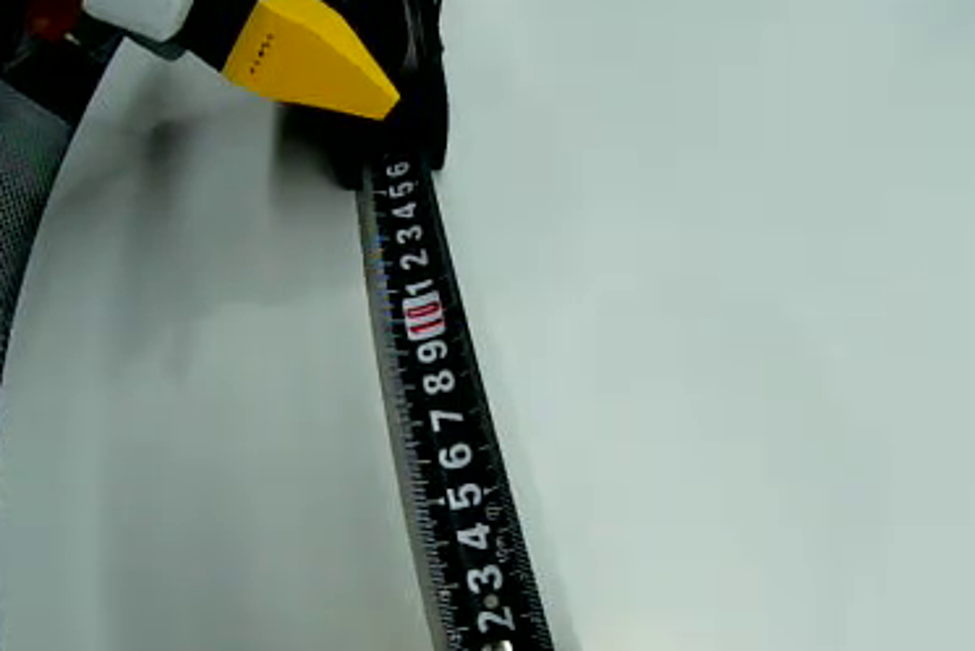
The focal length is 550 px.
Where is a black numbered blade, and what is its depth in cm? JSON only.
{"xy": [466, 529], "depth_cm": 11.8}
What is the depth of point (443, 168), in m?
0.187
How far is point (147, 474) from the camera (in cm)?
14.3
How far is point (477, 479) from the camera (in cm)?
12.2
